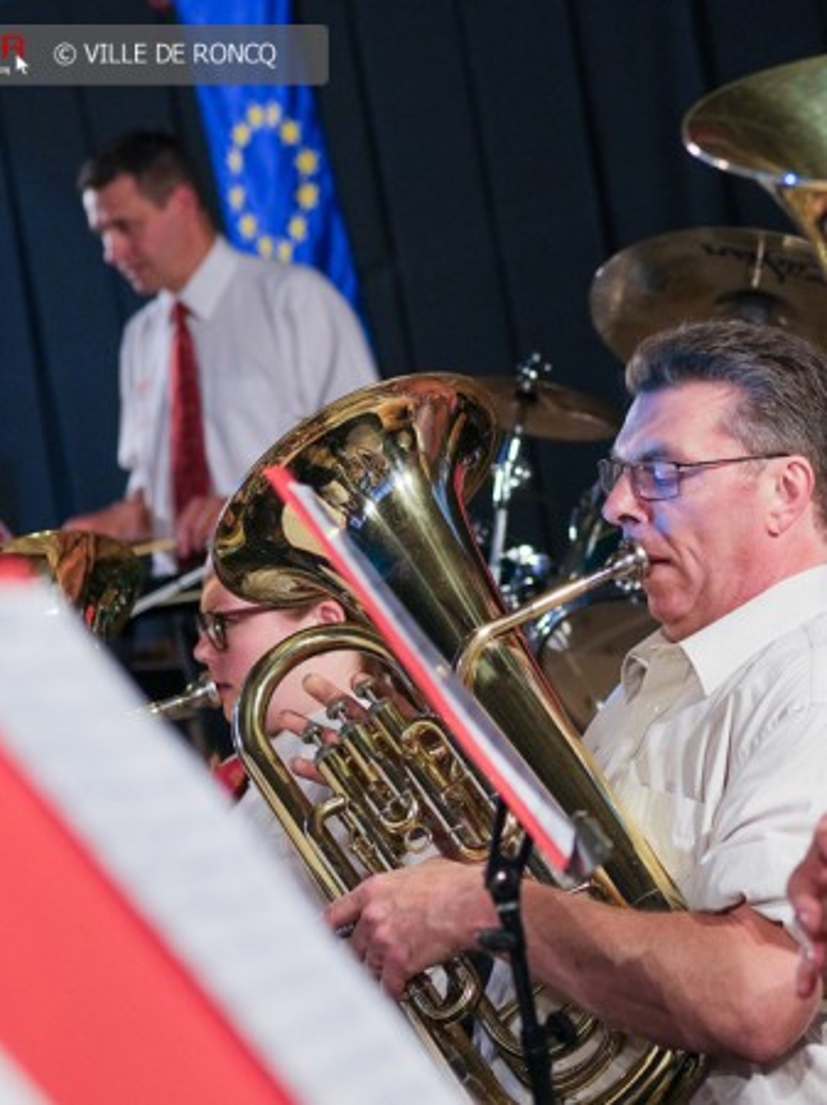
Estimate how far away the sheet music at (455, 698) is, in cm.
153.6
